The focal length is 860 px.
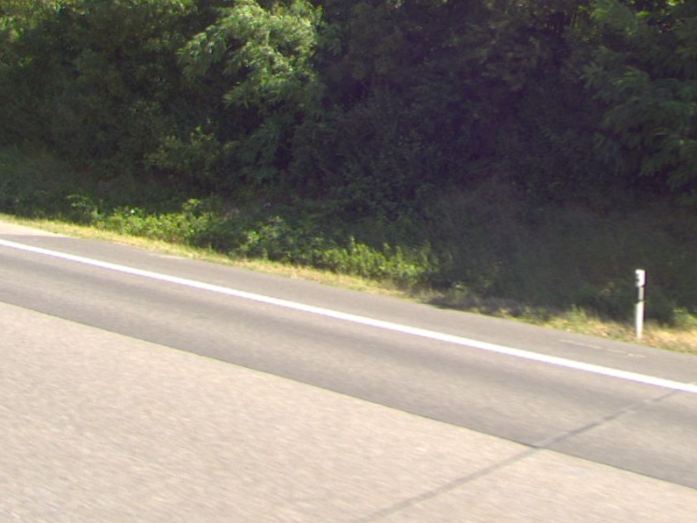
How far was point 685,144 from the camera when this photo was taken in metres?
16.3

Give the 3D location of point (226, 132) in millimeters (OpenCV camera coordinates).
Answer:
(-3319, -3441, 24137)

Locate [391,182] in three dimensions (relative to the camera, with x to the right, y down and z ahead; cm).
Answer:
(107, -181, 2060)

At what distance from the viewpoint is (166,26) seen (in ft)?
78.2

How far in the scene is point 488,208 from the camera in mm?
18704

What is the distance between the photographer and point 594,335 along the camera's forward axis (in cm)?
1297

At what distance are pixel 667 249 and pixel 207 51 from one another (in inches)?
504

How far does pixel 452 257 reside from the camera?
17.8 meters

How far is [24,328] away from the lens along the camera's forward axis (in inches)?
330

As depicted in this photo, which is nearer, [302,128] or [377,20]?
[377,20]

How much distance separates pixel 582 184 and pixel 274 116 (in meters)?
9.28

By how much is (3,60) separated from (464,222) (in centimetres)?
1998

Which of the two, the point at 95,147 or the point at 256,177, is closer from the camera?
the point at 256,177

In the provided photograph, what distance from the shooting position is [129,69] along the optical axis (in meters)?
26.5

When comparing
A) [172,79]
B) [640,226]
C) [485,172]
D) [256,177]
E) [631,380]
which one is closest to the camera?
[631,380]

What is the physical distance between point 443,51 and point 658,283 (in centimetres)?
930

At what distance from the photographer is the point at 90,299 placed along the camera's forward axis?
10.8 m

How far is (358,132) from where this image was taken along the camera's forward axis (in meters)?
21.8

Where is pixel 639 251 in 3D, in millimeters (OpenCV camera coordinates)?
(5645, -175, 16274)

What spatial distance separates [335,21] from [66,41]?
33.2 feet

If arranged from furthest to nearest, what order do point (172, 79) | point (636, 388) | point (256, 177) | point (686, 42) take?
point (172, 79) > point (256, 177) > point (686, 42) > point (636, 388)

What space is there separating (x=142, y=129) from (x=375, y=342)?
17.1 m

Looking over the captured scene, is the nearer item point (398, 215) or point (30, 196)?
point (398, 215)
